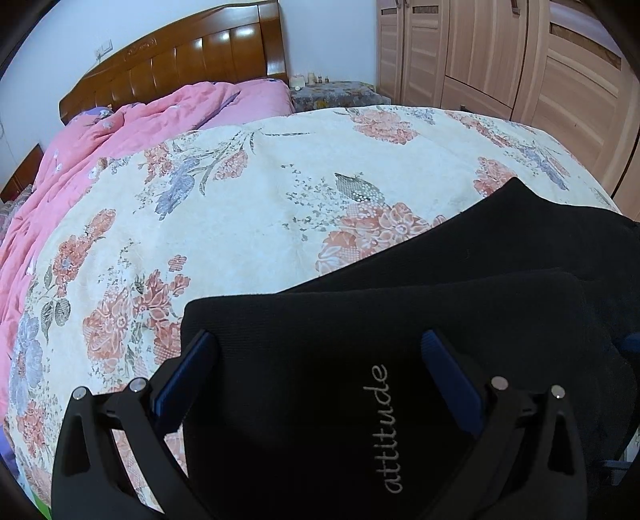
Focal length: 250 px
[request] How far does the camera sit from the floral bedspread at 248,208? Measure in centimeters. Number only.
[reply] 21.1
